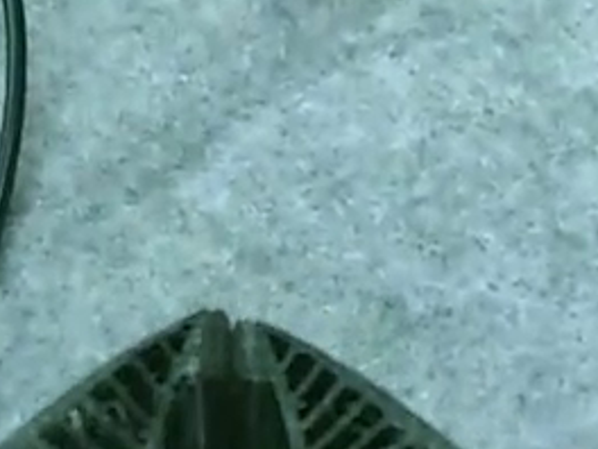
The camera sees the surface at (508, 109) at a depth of 6.6 in.
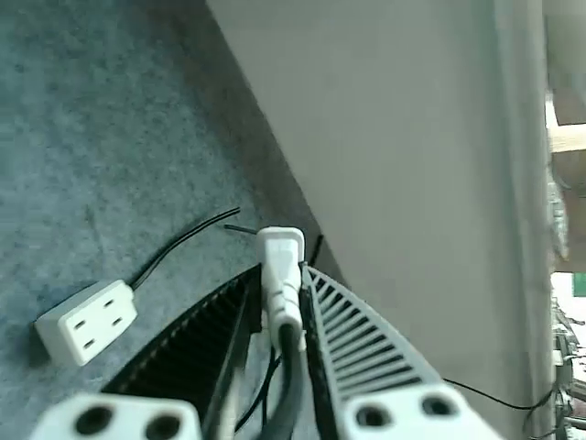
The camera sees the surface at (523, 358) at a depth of 25.8 in.
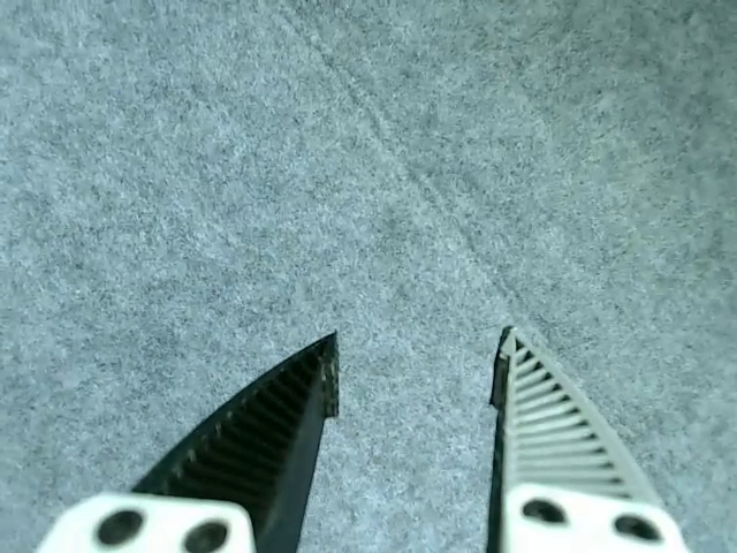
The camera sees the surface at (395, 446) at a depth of 9.1 in.
